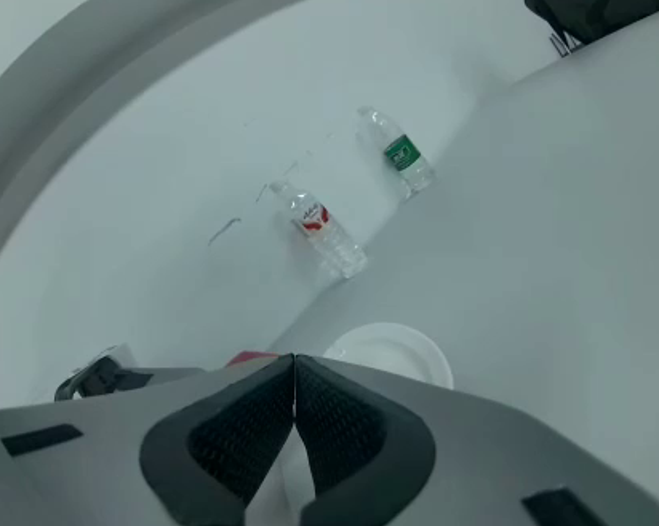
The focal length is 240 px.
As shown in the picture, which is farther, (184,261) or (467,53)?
(467,53)

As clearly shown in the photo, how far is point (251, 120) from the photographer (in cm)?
41.4

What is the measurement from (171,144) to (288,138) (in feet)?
0.755

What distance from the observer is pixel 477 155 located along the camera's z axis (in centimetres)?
53.0

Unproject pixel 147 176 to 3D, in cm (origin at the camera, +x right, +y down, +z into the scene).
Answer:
(-32.5, -15.3, 34.6)

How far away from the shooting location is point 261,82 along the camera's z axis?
0.412 meters

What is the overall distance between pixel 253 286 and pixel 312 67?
0.508 m

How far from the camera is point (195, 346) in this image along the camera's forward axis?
414 millimetres

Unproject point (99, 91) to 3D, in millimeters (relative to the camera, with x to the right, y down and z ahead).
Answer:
(-438, -329, 275)

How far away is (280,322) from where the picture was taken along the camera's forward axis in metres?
0.477

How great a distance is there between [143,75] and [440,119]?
75.1 centimetres

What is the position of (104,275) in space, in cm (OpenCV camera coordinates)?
(-40.4, 3.2, 33.1)

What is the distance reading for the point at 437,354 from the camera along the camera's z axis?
19.1cm

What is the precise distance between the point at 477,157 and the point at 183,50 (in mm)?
714

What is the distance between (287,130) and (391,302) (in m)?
0.388

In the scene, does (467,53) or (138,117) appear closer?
(138,117)

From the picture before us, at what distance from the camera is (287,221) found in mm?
462

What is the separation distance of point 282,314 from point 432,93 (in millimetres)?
726

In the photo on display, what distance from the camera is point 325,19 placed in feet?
1.494

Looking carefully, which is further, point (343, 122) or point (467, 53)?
point (467, 53)

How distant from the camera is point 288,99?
440 millimetres
